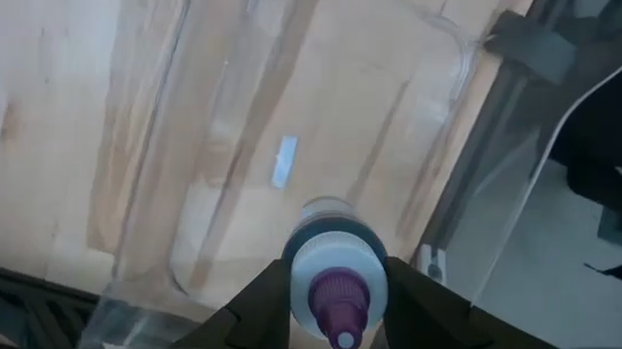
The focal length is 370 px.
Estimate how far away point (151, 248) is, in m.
0.25
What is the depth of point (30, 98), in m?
0.22
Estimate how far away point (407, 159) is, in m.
0.25
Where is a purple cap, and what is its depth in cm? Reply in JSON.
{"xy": [339, 292], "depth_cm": 9.1}
